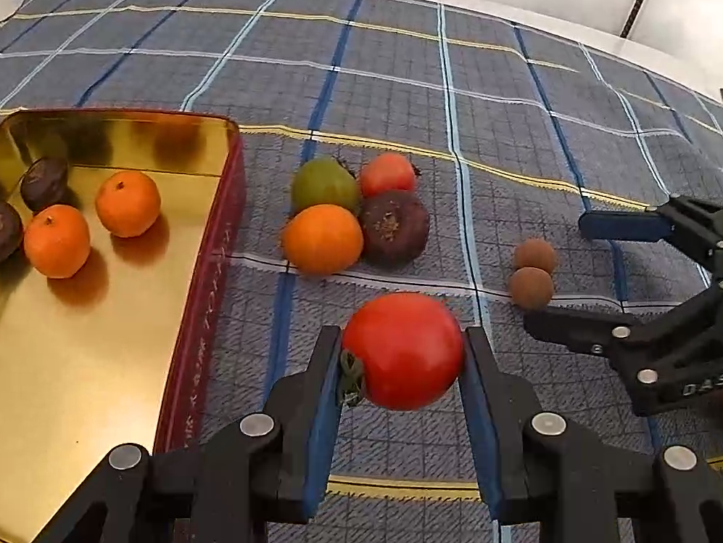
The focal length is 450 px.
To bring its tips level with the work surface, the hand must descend 8.0 cm.
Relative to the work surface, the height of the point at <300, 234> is 2.9 cm.
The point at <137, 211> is 2.3 cm above the work surface.
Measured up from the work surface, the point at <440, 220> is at 0.0 cm.
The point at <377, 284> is 0.0 cm above the work surface.
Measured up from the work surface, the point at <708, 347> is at 8.4 cm.
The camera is 19.9 cm above the work surface.
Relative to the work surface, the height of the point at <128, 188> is 3.1 cm.
